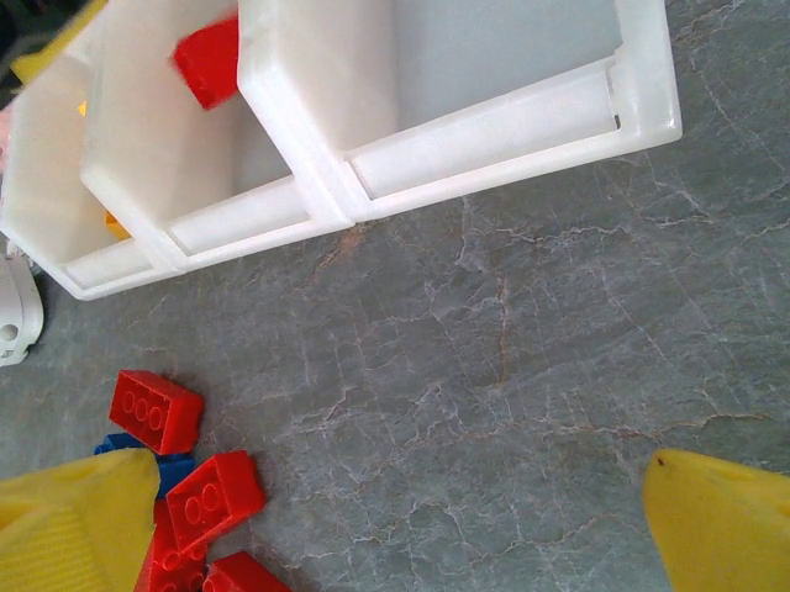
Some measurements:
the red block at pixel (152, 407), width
1.4 inches
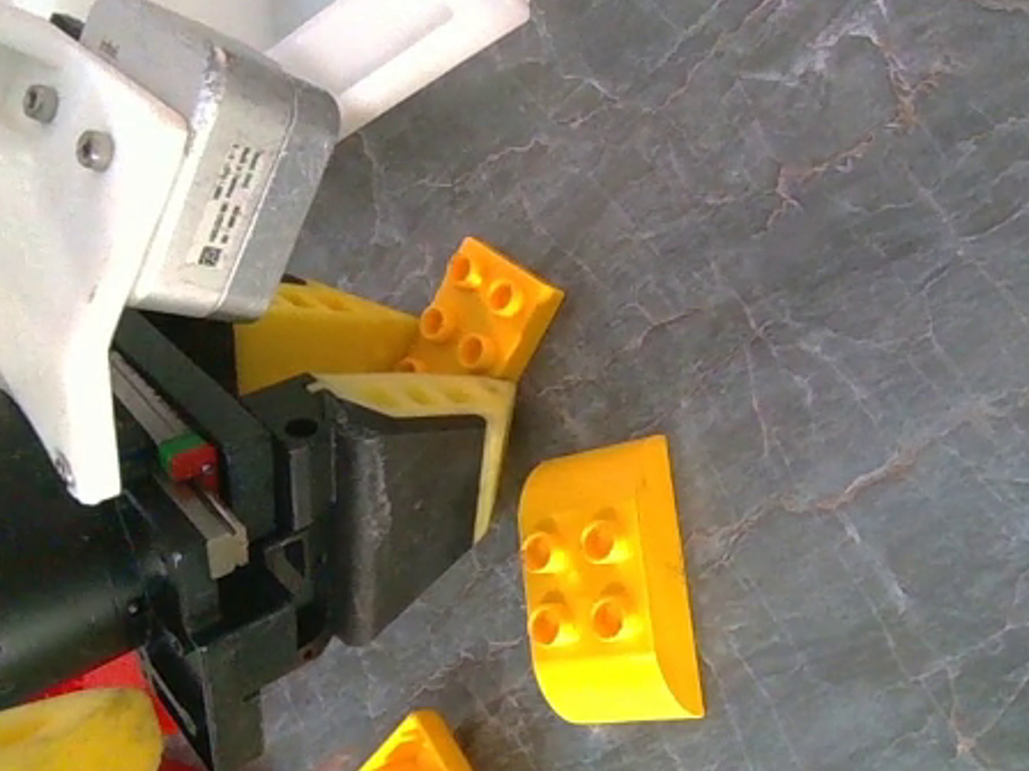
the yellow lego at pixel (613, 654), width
1.4 inches
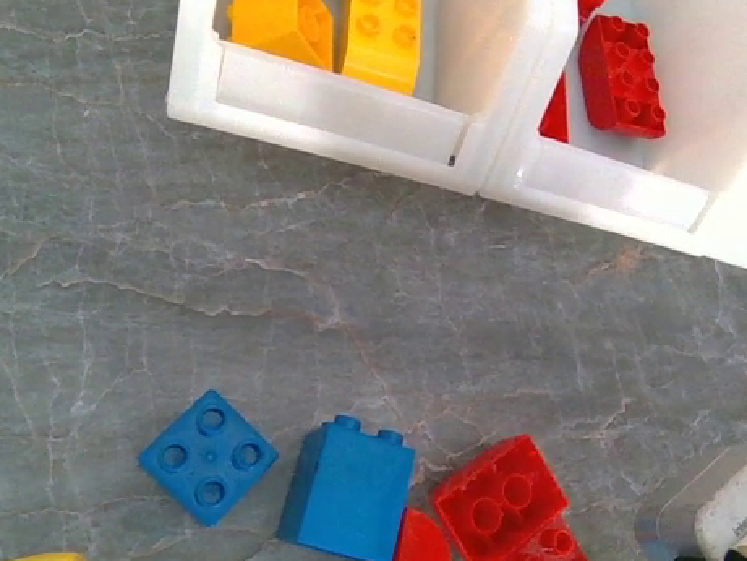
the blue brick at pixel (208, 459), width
1.2 inches
